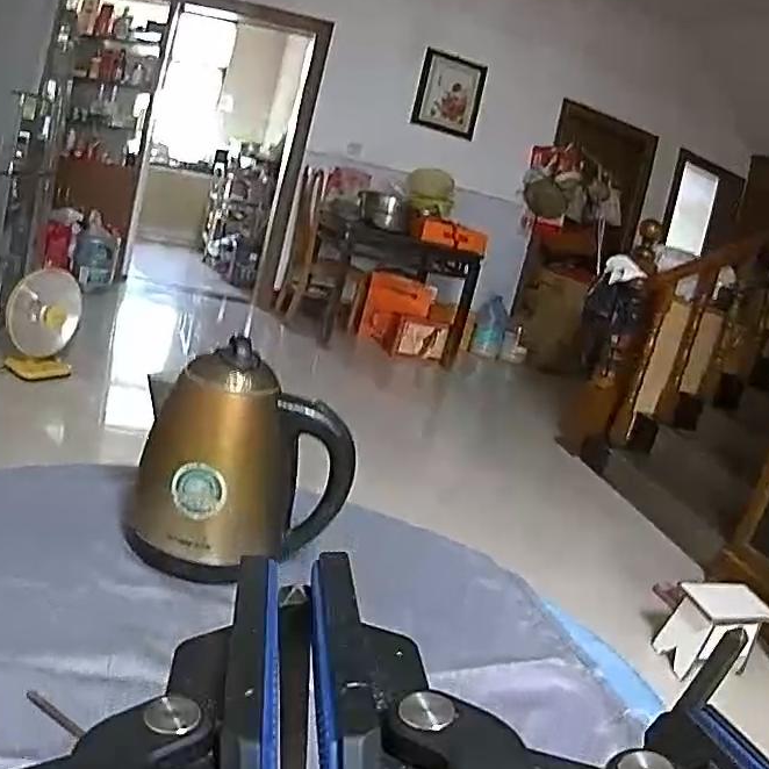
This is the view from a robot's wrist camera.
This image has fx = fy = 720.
Q: To centre the kettle in a zoomed-in view, which direction should the view window pan, right or left?
A: Left
Q: If a curtain were drawn across the photo starting from the left edge, would the kettle be hidden before the centre is?
A: Yes
